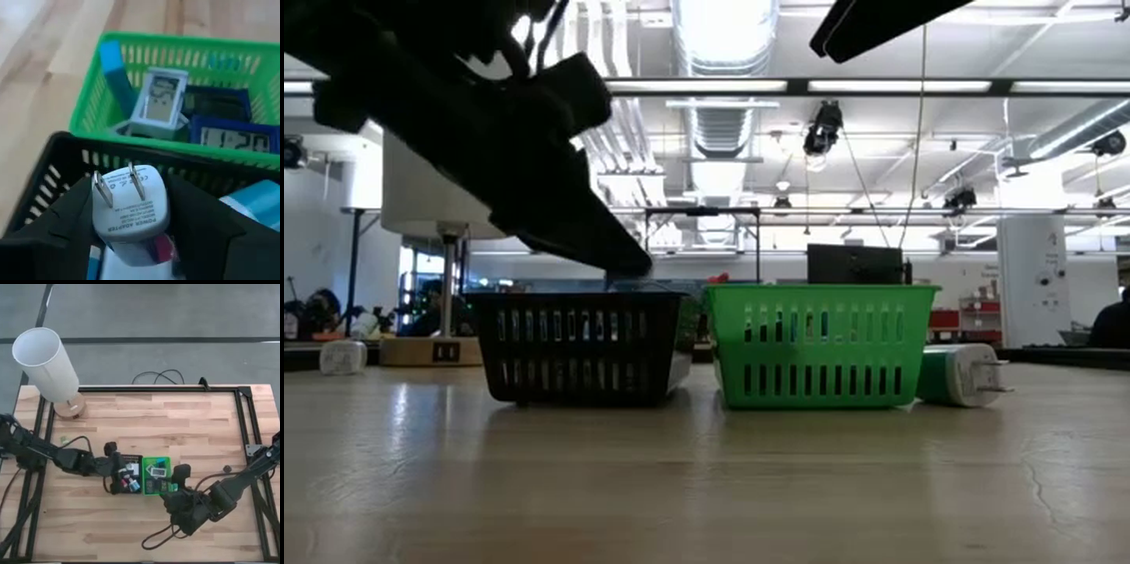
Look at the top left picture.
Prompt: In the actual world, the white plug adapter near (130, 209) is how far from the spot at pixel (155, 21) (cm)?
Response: approximately 30.0 centimeters

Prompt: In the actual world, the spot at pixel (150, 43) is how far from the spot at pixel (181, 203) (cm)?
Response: approximately 16.5 centimeters

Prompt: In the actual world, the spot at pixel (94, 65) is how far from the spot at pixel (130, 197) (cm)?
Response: approximately 12.7 centimeters

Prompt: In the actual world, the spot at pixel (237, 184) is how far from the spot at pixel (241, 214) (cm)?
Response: approximately 8.7 centimeters

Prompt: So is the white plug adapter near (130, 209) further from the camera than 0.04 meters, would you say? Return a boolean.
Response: true

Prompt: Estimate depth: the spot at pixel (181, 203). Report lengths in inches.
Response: approximately 3.4 inches

